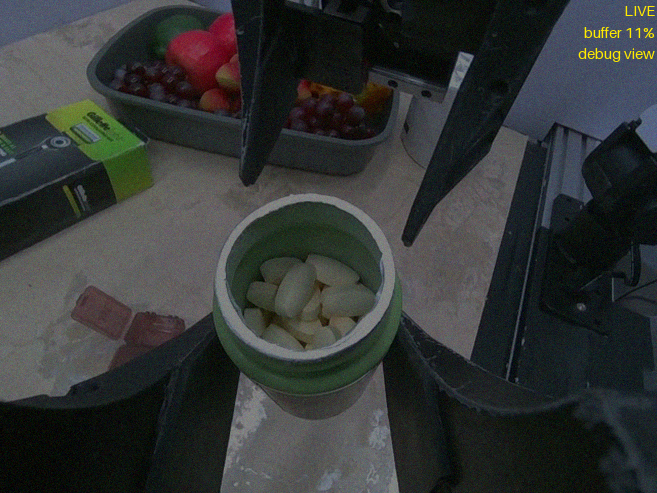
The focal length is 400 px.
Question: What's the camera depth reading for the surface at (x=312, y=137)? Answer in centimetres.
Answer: Around 42.0 centimeters.

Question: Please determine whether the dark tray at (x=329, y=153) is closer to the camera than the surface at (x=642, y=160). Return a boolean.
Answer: false

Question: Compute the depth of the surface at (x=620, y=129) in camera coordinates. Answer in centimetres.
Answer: Close to 36.0 centimeters.

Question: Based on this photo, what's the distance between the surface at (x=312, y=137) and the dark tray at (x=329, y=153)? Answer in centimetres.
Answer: Estimated: 3.1 centimeters.

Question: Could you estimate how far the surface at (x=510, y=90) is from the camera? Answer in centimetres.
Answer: The depth is 15.8 centimeters.

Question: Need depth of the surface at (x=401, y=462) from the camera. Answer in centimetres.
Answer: That's 10.8 centimeters.

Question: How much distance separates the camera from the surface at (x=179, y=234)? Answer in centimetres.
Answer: About 38.9 centimeters from the camera.

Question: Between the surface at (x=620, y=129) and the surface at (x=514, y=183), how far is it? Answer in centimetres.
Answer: Somewhere around 18.0 centimeters.

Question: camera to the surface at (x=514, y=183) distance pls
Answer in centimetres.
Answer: Approximately 53.8 centimeters.

